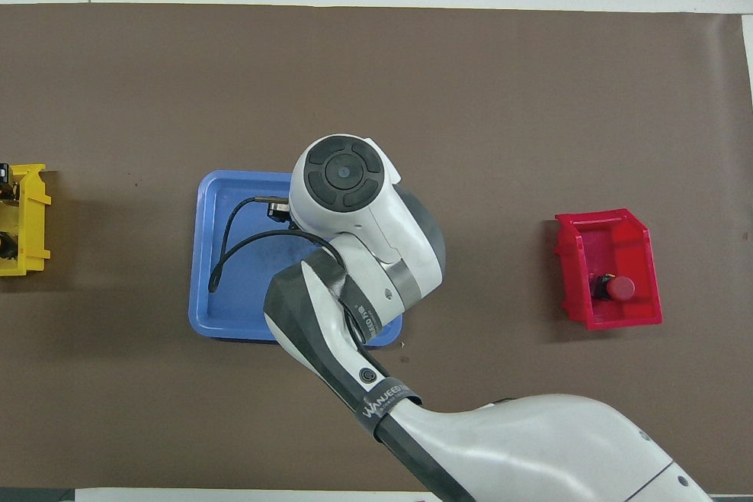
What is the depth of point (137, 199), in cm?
86.7
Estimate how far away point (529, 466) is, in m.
0.345
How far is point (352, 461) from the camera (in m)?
0.814
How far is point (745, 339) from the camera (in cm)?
84.2
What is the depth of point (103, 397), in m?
0.821
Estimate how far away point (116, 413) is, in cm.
81.7
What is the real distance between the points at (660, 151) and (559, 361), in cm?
39.3
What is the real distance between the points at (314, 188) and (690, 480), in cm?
32.3
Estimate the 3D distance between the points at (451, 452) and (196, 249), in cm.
55.8
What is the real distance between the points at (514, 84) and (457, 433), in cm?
68.7
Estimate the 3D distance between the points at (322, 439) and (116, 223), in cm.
47.7
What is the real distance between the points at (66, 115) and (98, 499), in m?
0.618
